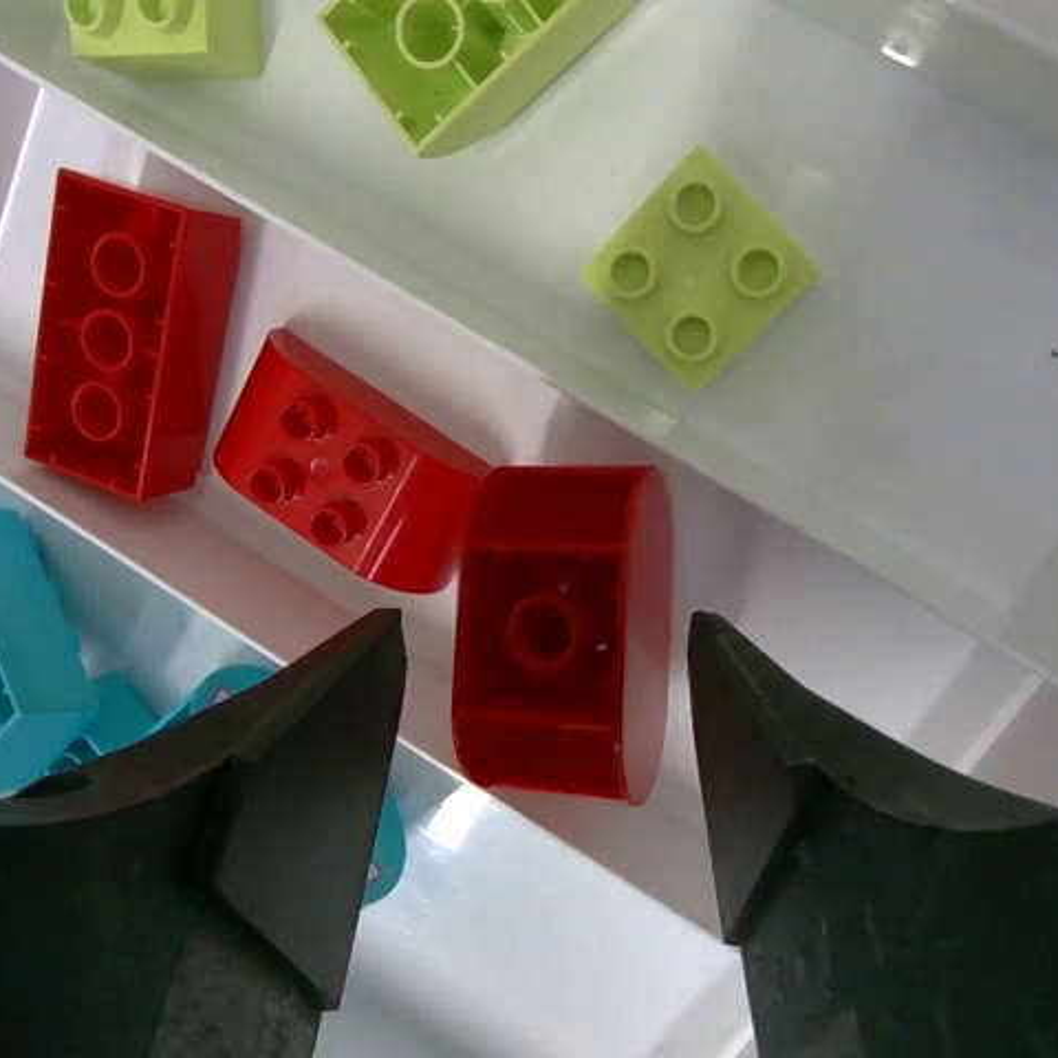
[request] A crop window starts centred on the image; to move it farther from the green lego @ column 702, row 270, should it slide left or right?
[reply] Left.
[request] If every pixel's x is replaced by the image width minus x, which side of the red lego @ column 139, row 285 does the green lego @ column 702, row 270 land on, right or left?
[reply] Left.
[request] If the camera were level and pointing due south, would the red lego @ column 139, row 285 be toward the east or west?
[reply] East.
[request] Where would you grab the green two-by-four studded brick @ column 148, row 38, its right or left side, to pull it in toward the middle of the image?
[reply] Right.
